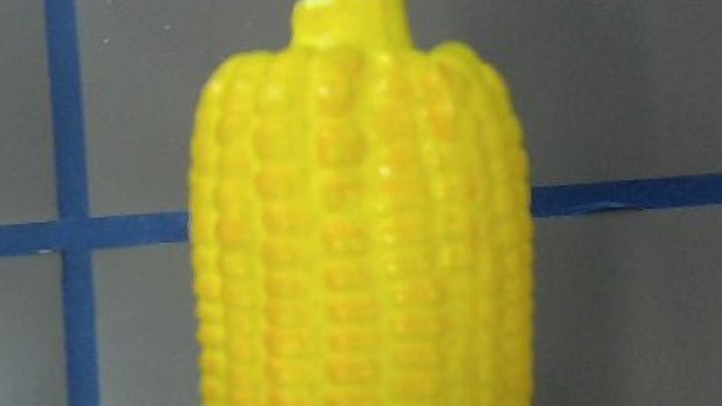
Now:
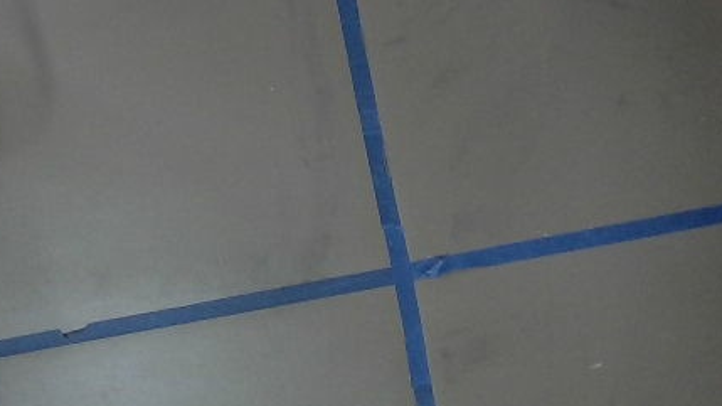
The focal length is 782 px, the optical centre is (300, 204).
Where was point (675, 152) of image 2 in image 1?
out of view
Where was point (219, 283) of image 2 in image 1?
out of view
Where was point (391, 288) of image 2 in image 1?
out of view
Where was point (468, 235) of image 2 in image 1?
out of view
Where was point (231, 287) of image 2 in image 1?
out of view
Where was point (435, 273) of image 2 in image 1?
out of view
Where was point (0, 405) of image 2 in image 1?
out of view
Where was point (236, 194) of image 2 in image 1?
out of view
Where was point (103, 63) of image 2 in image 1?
out of view
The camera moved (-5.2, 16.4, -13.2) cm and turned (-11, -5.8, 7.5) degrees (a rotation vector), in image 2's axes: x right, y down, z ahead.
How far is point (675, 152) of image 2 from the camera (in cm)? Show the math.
Match in image 1: out of view, so can't triangulate
Depth ~ 39.6 cm
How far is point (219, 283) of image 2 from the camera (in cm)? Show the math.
Match in image 1: out of view, so can't triangulate
Depth ~ 42.4 cm
